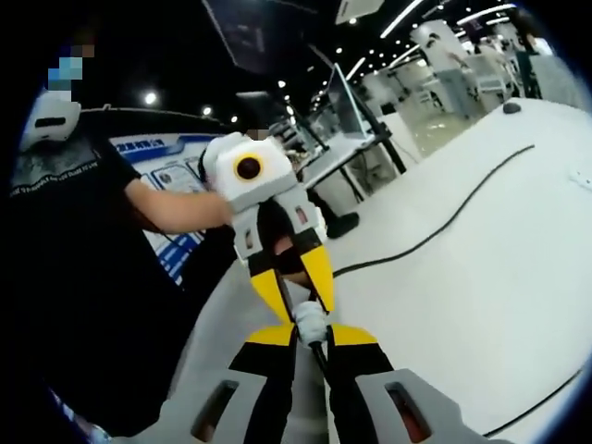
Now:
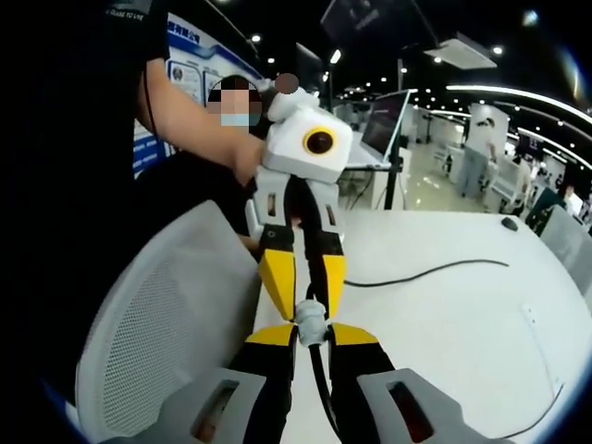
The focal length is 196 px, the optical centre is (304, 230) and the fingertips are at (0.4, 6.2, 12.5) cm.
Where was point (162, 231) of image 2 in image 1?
[206, 304]
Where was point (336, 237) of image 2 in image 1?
[312, 232]
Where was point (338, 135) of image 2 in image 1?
[256, 153]
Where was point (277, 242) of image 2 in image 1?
[260, 267]
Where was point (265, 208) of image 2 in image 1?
[244, 245]
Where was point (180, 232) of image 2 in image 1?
[222, 298]
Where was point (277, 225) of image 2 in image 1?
[255, 253]
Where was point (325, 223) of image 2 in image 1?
[297, 225]
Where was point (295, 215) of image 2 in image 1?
[280, 234]
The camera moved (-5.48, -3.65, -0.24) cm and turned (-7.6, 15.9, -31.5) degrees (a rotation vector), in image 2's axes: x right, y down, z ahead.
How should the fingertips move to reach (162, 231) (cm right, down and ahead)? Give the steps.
In image 1: (206, 304)
Lens distortion: too large to triangulate
Estimated depth: about 23.6 cm
Right of the camera: about -21.1 cm
Down from the camera: about 0.2 cm
From the fingertips = (right, down, depth) - fingertips = (-21.1, 0.2, 23.6) - (0.4, 6.2, 12.5) = (-21.5, -6.0, 11.1) cm
Would closing now pinch that exact spot? no
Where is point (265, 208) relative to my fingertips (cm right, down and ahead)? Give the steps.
In image 1: (244, 245)
Lens distortion: small
Corrected for the turn = (244, 245) rotated by (7.6, -15.9, 31.5) degrees = (188, 166)
Disparity in x = 188 - 265 = -77 px
Pixels from centre = 188 - 304 = -116 px
Depth = (focal length * move right - pixels from centre * move ahead) / disparity = (196 * (-5.48) - (-116) * (-0.24)) / (-77) = (-1074.08 - 27.84) / (-77) = -1101.92 / (-77) = 14.3 cm
Right of the camera = (x - centre x) * depth / focal length = (265 - 304) * 14.3 / 196 = -2.8 cm
Down from the camera = (y - centre y) * depth / focal length = (208 - 230) * 14.3 / 196 = -1.6 cm
From the fingertips = (right, down, depth) - fingertips = (-2.8, -1.6, 14.3) - (0.4, 6.2, 12.5) = (-3.2, -7.8, 1.8) cm
Would closing now pinch that exact spot? no
